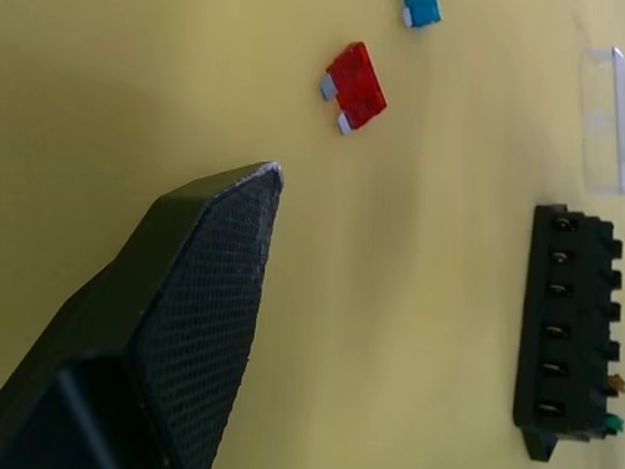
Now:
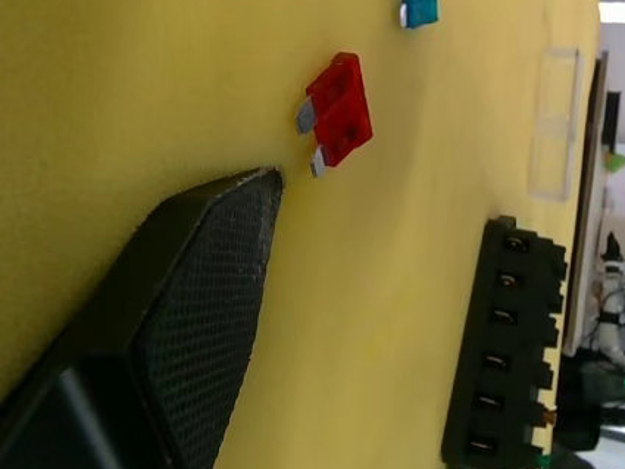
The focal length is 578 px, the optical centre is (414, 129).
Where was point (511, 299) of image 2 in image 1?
[565, 274]
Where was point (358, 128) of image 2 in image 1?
[373, 99]
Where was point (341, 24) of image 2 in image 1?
[350, 22]
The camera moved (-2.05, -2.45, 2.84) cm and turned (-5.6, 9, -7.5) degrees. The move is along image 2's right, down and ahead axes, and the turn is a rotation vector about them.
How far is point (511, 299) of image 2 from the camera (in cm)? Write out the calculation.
Same point in image 1: (565, 274)
Lens distortion: small
Without the rotation = (565, 274) rotated by (5.6, -9, 7.5) degrees = (454, 224)
Shift in y = 224 - 299 = -75 px
Pixels from centre = 224 - 129 = 95 px
Depth = (focal length · move down - pixels from centre · move ahead) / shift = (578 · (-2.45) - 95 · 2.84) / (-75) = (-1416.1 - 269.8) / (-75) = -1685.9 / (-75) = 22.5 cm
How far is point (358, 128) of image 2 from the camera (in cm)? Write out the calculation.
Same point in image 1: (373, 99)
Lens distortion: small
Without the rotation = (373, 99) rotated by (5.6, -9, 7.5) degrees = (287, 29)
Shift in y = 29 - 128 = -99 px
Pixels from centre = 29 - 129 = -100 px
Depth = (focal length · move down - pixels from centre · move ahead) / shift = (578 · (-2.45) - (-100) · 2.84) / (-99) = (-1416.1 - (-284)) / (-99) = -1132.1 / (-99) = 11.4 cm
